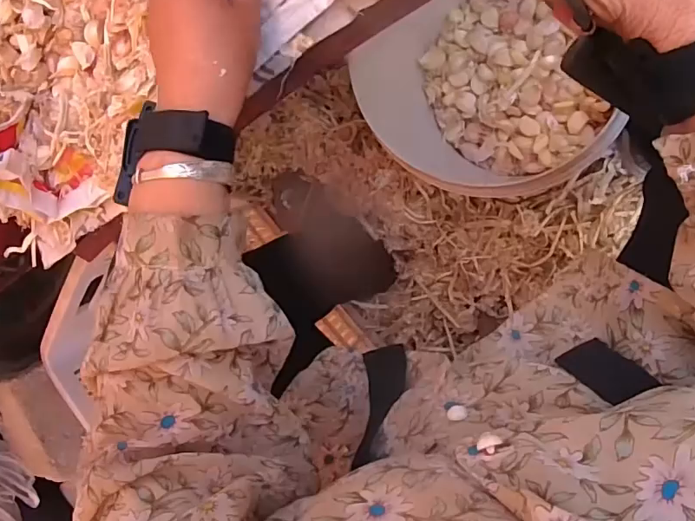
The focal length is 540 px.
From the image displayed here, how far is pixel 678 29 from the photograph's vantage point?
0.135 meters

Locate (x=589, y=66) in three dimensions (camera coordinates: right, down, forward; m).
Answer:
(0.113, -0.093, 0.224)

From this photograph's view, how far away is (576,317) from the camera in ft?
1.097

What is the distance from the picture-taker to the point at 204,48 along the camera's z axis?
26.2cm

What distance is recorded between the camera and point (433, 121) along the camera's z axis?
63.2cm

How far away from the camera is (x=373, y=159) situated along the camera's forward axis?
675mm

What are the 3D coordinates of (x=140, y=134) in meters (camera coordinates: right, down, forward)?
(-0.122, -0.071, 0.288)

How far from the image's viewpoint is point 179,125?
269mm

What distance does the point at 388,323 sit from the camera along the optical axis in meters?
0.784

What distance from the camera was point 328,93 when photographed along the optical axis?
26.70 inches

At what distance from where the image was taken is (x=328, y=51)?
0.338 meters

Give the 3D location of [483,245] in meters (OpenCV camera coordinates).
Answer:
(0.172, -0.019, 0.661)
